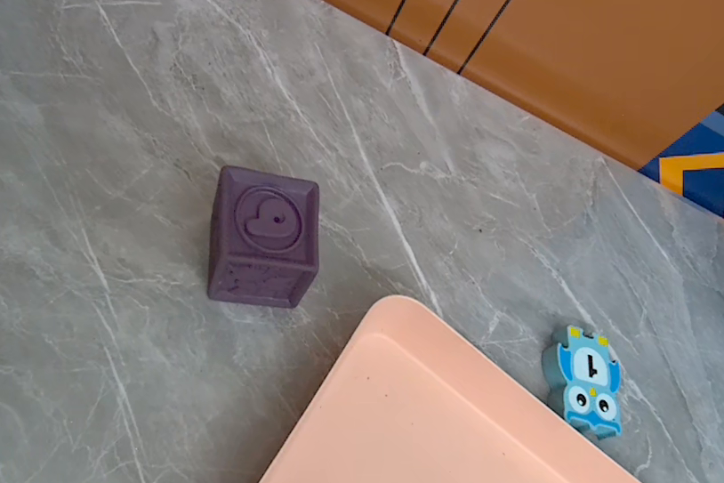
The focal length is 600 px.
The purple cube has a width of 5.7 cm.
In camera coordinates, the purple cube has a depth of 32.2 cm.
